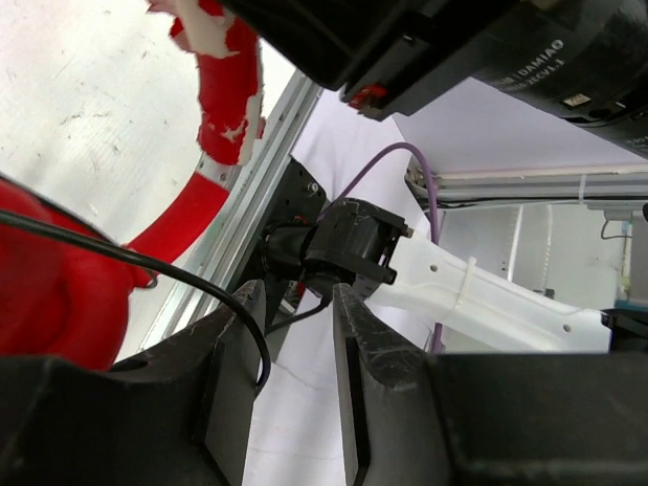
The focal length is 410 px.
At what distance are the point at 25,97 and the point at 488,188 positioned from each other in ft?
1.96

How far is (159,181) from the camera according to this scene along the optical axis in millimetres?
348

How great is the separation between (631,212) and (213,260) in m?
0.54

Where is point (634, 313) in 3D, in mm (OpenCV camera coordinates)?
(265, 60, 353)

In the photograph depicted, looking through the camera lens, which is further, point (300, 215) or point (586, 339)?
point (300, 215)

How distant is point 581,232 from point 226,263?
2.497 ft

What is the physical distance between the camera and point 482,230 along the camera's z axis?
2.348 feet

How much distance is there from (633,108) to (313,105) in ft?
1.31

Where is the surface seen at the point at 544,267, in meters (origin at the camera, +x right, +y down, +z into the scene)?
(0.462, 0.051, 0.868)

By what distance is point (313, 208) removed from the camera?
49.6 cm

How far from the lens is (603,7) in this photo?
106 mm

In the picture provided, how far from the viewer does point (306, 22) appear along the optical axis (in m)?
0.14

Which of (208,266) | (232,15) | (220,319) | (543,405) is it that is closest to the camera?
(543,405)

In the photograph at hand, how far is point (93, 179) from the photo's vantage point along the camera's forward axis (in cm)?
30.5

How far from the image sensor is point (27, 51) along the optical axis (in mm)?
269

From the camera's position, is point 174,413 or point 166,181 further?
point 166,181

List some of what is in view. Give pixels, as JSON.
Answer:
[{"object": "thin dark cord", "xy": [111, 251]}]

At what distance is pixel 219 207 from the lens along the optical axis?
209 mm
